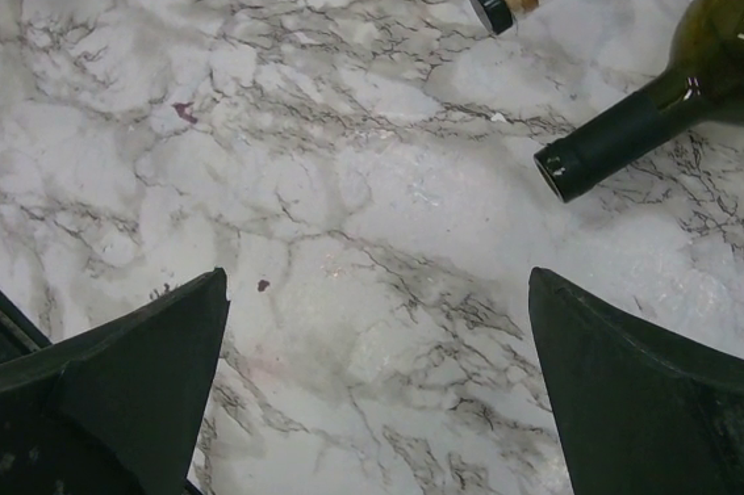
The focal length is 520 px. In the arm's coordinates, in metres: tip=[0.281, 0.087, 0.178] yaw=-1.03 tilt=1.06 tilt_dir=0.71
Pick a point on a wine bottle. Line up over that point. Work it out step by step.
Wine bottle: pixel (740, 57)
Where the gripper would land: (469, 291)
Error right in the image ≈ 0.132 m
Error up in the image ≈ 0.095 m
Image right, in the arm's axes = (cos(yaw), sin(yaw)) = (cos(-1.03), sin(-1.03)) = (0.515, -0.857)
Image up, in the arm's axes = (-sin(yaw), cos(yaw)) = (0.857, 0.515)
Move = error right · image right + error up · image up = 0.132 · (0.515, -0.857) + 0.095 · (0.857, 0.515) = (0.149, -0.064) m
New position = tip + move = (0.281, 0.087) + (0.149, -0.064) = (0.430, 0.023) m
Length of the move = √(0.149² + (-0.064)²) = 0.162 m
Already lined up (within 0.02 m)? 0.162 ≥ 0.02, so no
